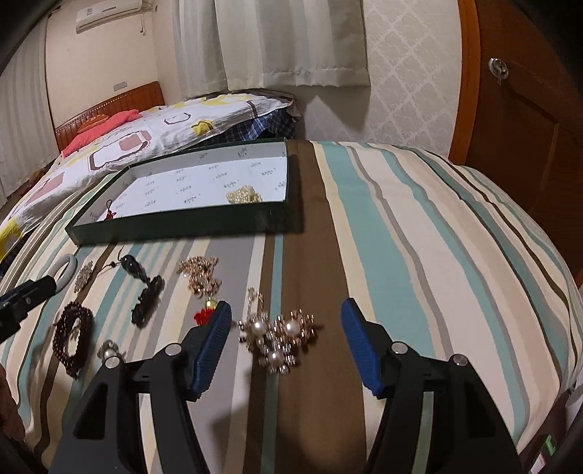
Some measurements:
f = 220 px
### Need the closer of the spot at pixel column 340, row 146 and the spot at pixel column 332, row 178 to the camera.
The spot at pixel column 332, row 178.

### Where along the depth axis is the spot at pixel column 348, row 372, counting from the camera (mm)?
Approximately 117 mm.

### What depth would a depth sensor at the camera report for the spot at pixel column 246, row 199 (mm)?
Approximately 239 mm.

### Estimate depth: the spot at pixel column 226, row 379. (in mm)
Approximately 119 mm.

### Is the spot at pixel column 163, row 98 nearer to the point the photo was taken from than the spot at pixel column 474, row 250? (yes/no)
No.

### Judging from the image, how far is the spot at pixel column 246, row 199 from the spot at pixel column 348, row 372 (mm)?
Approximately 195 mm.

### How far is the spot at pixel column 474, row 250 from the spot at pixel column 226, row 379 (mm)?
Approximately 266 mm.

